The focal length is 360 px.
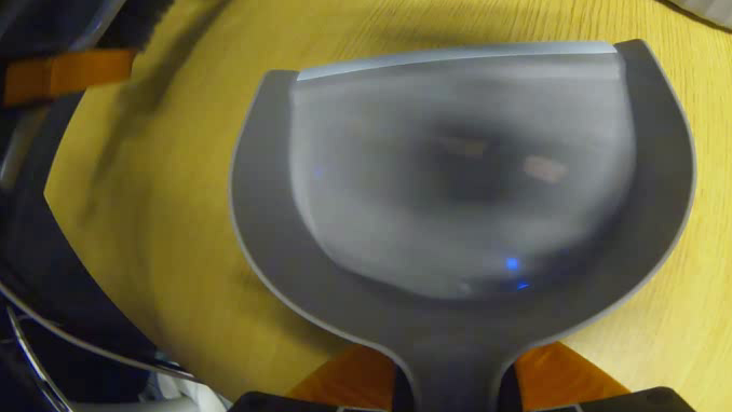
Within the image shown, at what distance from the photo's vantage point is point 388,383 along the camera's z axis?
95 millimetres

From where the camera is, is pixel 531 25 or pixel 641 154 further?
pixel 531 25

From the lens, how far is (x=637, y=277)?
89 millimetres

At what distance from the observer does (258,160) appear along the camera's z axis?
0.17 m

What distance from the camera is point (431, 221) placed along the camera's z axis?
15.1 cm

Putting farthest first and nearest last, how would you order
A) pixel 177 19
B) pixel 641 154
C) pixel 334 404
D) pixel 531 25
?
pixel 177 19
pixel 531 25
pixel 641 154
pixel 334 404

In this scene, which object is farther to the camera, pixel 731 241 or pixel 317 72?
pixel 317 72

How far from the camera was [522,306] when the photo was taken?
0.12 meters

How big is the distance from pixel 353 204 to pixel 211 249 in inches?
4.33

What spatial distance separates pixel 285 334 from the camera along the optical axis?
0.573ft

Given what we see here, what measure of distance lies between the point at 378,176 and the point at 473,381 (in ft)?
0.36

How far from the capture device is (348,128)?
6.87 inches

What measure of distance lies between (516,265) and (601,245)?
38mm

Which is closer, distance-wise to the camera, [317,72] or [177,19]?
[317,72]

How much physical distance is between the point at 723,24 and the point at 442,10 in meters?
0.21

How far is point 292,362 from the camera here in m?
0.17

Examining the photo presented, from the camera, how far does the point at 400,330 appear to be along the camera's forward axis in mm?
121

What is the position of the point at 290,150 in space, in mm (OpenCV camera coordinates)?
(-42, -33, 182)

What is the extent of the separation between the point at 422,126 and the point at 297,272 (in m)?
0.10

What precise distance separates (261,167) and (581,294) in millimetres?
155

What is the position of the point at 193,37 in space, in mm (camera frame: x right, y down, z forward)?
(-196, -188, 292)

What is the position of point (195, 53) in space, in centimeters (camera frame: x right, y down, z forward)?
(-17.7, -15.7, 27.8)

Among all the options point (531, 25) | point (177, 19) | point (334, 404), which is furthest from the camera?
point (177, 19)
